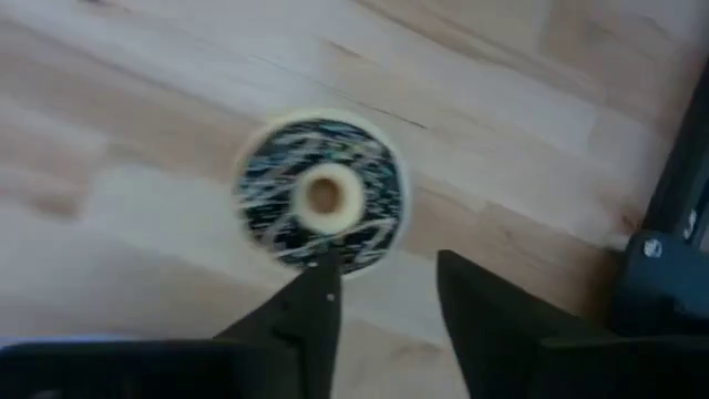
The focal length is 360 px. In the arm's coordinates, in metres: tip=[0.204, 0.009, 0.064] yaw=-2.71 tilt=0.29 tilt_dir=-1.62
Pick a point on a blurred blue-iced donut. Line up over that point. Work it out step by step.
Blurred blue-iced donut: pixel (321, 205)
Going straight down, the gripper lands at: (361, 229)
Gap right in the picture ≈ -0.018 m
Gap up in the picture ≈ 0.012 m
Picture right, in the arm's axes = (cos(yaw), sin(yaw)) = (cos(-2.71), sin(-2.71)) = (-0.908, -0.418)
Picture up, in the arm's axes = (-sin(yaw), cos(yaw)) = (0.418, -0.908)
Move = gap right * picture right + gap up * picture up = -0.018 * (-0.908, -0.418) + 0.012 * (0.418, -0.908) = (0.021, -0.003) m
Target = tip + move = (0.204, 0.009) + (0.021, -0.003) = (0.225, 0.006) m
Distance to move = sqrt(0.021^2 + (-0.003)^2) = 0.021 m
Lined up already (within 0.02 m)? 0.021 >= 0.02, so no
